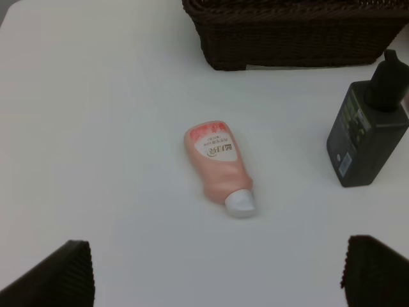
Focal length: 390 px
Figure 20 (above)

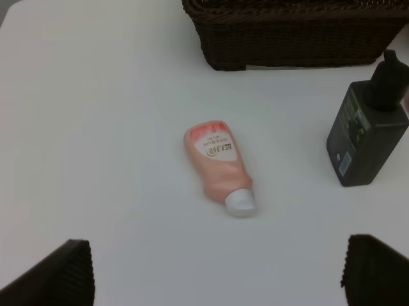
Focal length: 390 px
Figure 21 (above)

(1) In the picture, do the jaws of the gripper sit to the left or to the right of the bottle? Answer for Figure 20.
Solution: left
